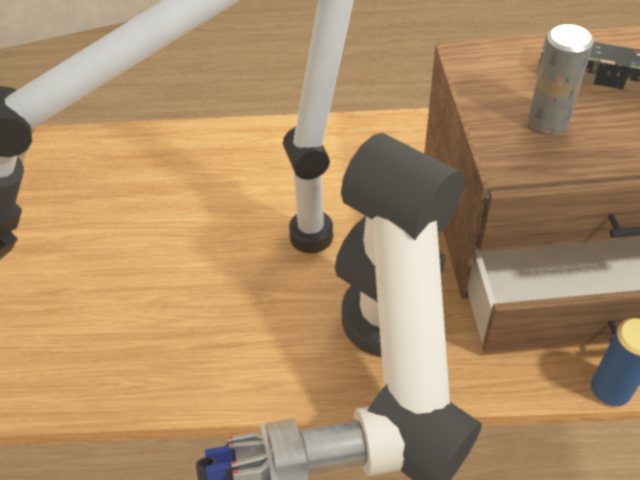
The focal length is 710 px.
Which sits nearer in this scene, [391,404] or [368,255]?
[391,404]

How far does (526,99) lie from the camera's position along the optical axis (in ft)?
3.19

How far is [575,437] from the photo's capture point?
1.88 m

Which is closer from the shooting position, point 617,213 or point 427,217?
point 427,217

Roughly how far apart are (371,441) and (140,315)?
0.43m

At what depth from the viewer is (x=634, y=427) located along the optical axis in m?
1.90

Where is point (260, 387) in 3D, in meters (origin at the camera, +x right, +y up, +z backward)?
(-0.081, -0.200, -0.959)

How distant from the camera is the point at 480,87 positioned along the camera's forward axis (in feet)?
3.26

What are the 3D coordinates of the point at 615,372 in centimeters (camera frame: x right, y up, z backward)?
(36.3, -16.3, -86.8)

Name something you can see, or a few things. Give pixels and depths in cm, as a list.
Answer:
- can (619, 366): 85.6 cm

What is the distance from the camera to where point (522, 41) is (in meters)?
1.06

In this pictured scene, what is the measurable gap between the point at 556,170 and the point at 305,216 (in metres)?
0.37

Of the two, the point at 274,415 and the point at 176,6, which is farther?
the point at 274,415

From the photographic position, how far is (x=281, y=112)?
2.80 meters

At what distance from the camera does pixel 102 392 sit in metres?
0.96

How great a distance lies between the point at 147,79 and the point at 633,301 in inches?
97.45

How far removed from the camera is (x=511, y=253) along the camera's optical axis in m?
1.08

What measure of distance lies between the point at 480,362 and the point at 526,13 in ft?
8.61
